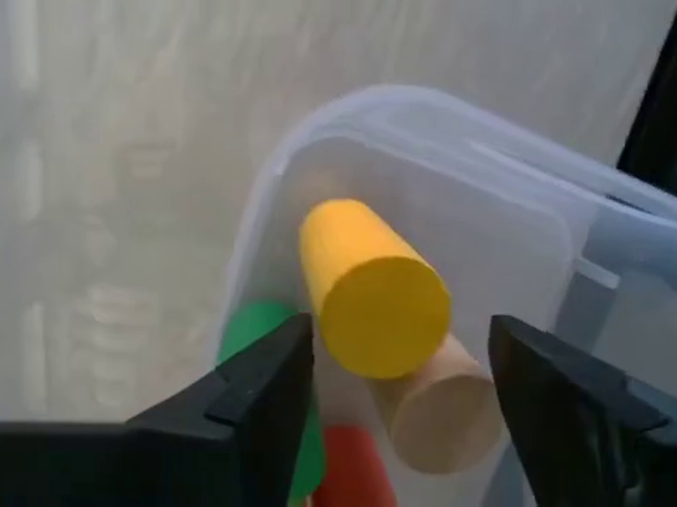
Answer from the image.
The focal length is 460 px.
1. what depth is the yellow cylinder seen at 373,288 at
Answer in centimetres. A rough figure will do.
9 centimetres, roughly.
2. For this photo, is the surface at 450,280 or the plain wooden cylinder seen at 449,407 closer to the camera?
That would be the plain wooden cylinder seen at 449,407.
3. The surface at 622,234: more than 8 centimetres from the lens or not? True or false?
True.
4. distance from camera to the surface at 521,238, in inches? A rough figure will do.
Estimated at 7 inches.
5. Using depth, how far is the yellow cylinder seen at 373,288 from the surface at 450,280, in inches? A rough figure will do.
It comes to 3 inches.
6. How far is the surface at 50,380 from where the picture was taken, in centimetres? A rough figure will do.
The depth is 16 centimetres.
